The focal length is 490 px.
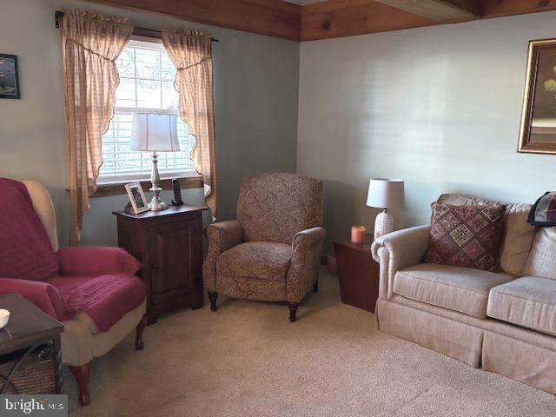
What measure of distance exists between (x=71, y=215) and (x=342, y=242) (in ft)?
6.37

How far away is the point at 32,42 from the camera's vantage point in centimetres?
307

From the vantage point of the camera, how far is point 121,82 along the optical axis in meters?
3.56

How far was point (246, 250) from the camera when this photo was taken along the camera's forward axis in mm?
3629

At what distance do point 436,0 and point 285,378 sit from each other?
242cm

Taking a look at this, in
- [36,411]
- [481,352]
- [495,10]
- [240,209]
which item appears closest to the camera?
[36,411]

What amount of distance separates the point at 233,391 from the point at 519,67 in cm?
282

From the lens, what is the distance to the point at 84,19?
10.5 ft

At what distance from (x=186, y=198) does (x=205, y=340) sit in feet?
4.24

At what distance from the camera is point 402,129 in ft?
13.4

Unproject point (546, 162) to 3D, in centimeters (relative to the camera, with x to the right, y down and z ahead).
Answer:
(180, -31, 332)

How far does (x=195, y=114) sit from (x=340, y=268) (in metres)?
1.64

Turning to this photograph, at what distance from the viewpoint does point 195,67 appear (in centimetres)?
382

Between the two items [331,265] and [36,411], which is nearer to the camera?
[36,411]

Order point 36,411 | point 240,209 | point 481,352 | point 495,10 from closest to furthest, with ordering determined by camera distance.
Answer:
1. point 36,411
2. point 481,352
3. point 495,10
4. point 240,209

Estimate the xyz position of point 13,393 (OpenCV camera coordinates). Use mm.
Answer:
(-995, 695, 1855)

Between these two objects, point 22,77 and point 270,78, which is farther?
point 270,78

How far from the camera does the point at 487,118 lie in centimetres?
357

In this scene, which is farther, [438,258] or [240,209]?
[240,209]

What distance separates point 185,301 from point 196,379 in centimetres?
96

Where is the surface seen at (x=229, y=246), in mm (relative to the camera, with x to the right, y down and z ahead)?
(-367, 288, 3754)

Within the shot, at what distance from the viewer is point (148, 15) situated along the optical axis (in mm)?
3576

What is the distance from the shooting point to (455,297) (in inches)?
114
